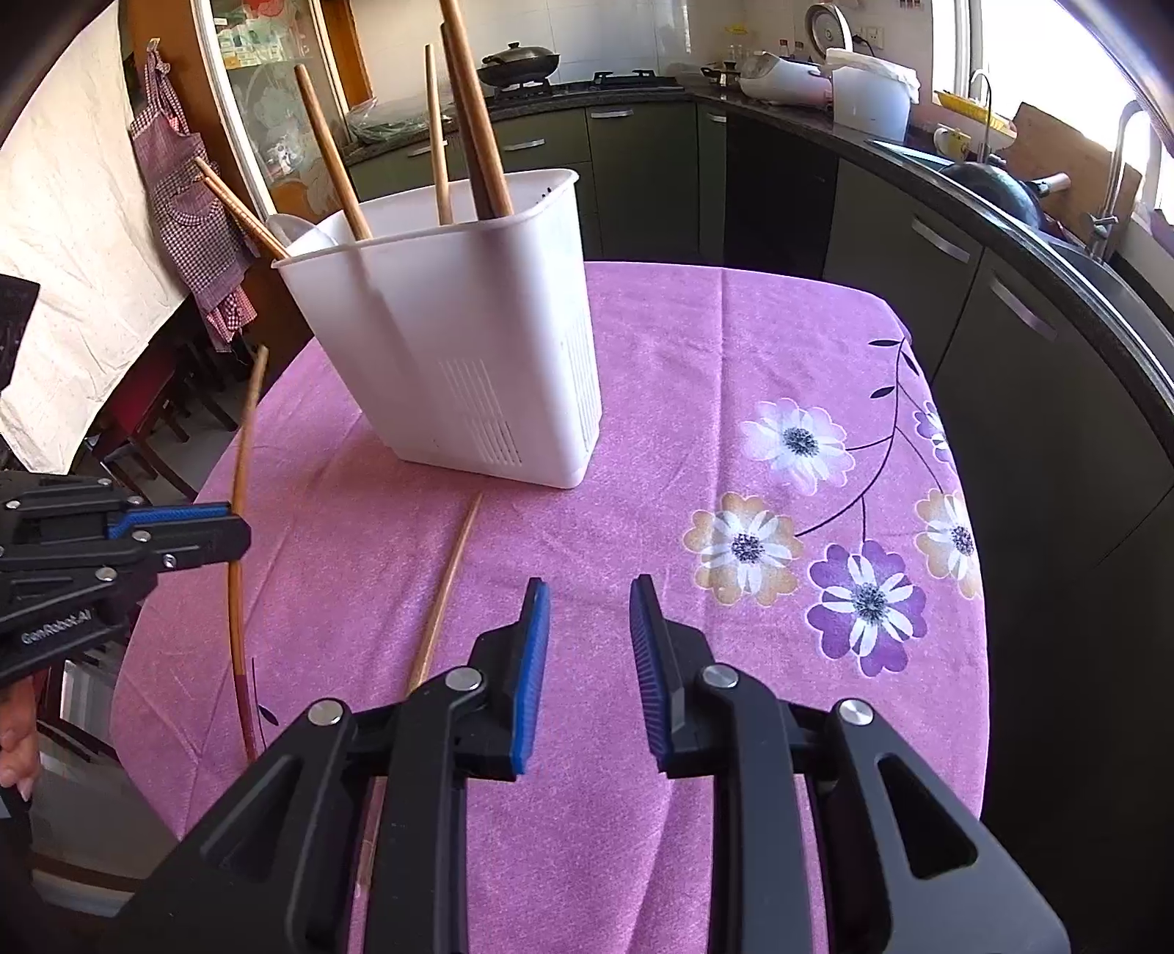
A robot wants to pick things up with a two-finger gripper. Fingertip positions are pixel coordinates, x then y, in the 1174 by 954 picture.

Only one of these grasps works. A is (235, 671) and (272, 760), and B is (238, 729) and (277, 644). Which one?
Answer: A

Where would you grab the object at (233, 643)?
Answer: [[226, 677], [292, 697]]

